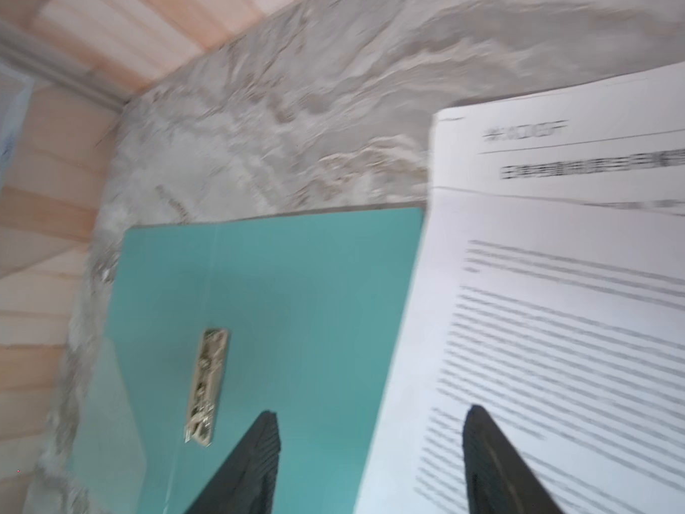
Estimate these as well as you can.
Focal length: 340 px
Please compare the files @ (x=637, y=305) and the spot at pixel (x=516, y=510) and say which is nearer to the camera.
The spot at pixel (x=516, y=510).

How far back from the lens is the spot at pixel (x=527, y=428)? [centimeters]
18.0 cm.

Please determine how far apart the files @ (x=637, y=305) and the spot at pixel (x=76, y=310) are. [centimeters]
74.3 cm.

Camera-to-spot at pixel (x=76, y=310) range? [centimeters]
60.5 cm.

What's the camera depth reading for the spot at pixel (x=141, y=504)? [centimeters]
38.2 cm.

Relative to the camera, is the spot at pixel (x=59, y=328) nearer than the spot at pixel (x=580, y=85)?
No.

